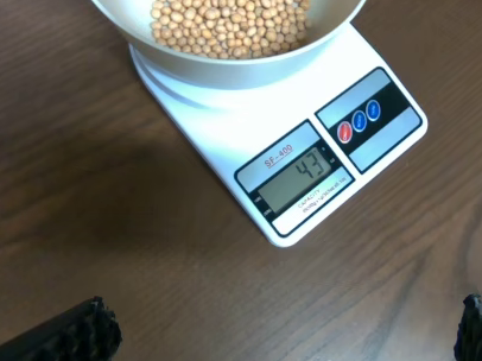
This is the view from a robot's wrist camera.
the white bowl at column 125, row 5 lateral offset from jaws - Left 0.10 meters
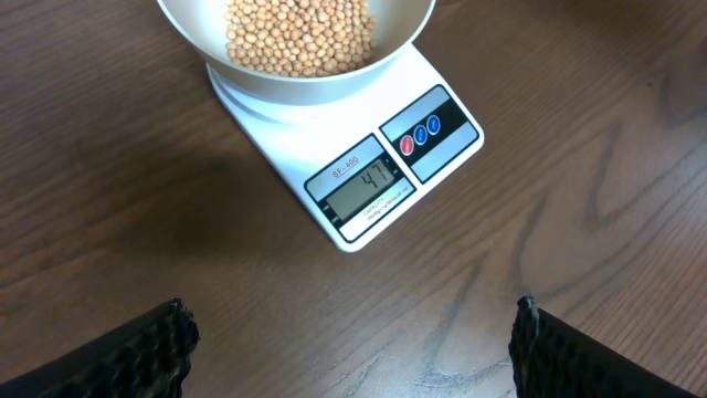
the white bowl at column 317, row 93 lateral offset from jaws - Left 0.02 meters
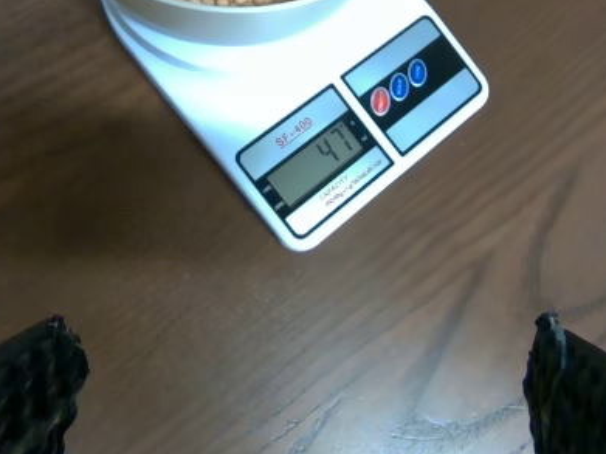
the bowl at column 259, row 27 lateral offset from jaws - Left 0.02 meters
